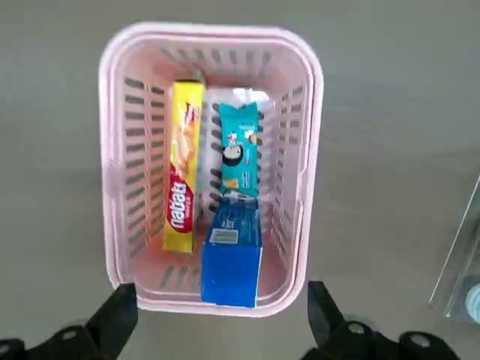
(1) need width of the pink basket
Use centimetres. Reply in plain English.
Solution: The physical width of the pink basket comes out to 19.7 centimeters.
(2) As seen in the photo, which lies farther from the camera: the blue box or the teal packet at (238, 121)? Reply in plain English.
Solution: When the blue box and the teal packet at (238, 121) are compared by camera distance, the farther is the teal packet.
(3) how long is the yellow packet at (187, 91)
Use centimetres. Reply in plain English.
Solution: Along its longest axis, the yellow packet at (187, 91) measures 19.5 centimeters.
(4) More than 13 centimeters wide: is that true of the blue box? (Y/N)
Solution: N
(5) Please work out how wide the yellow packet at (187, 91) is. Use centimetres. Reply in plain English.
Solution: The physical width of the yellow packet at (187, 91) comes out to 3.0 centimeters.
